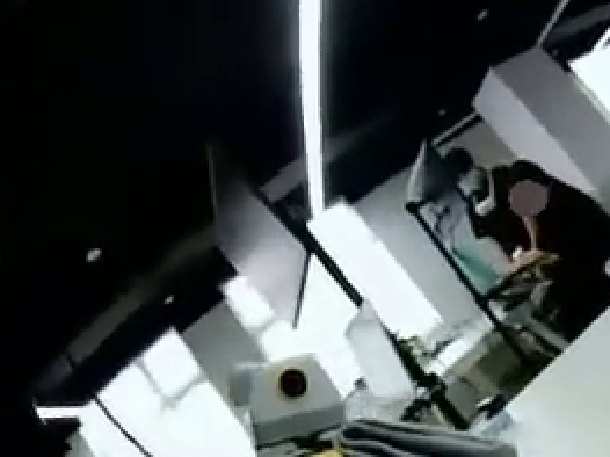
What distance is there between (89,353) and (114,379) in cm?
67.0

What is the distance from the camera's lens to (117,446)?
15.433 ft

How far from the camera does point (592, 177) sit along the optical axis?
3879 mm

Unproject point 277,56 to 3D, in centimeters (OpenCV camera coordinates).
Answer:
(-25.3, -115.4, 321.8)

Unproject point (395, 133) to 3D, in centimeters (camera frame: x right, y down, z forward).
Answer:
(88.0, -97.4, 489.2)

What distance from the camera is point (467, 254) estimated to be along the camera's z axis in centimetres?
212.8

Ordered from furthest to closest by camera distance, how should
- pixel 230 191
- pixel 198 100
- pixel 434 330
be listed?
pixel 434 330
pixel 198 100
pixel 230 191

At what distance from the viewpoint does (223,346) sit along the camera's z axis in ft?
16.08

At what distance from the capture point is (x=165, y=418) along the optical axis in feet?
15.76

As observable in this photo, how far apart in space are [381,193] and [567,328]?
10.762 feet

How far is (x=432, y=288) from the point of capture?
485.9 cm

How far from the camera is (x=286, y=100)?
3671mm

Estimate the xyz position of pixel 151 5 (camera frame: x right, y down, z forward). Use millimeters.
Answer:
(-904, -1171, 2355)

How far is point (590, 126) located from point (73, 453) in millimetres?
6481

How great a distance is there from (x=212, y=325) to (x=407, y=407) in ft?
13.83

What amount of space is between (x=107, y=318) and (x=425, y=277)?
10.645ft

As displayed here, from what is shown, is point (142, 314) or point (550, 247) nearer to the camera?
point (550, 247)

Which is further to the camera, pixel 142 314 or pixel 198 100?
pixel 142 314

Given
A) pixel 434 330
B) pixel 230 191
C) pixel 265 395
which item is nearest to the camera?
pixel 265 395

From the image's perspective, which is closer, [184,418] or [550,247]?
[550,247]

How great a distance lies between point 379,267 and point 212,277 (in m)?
1.76

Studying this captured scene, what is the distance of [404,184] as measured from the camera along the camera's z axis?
5.35m

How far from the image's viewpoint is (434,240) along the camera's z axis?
220.6 cm
